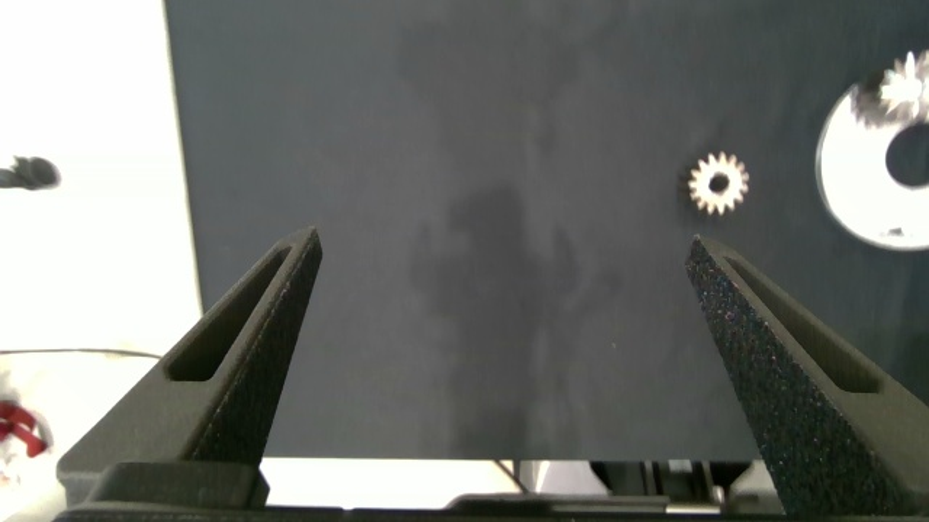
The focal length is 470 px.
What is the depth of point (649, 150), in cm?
36.7
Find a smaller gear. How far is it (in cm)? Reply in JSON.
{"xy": [717, 183], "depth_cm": 35.3}
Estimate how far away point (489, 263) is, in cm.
38.9
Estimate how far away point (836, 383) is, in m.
0.084
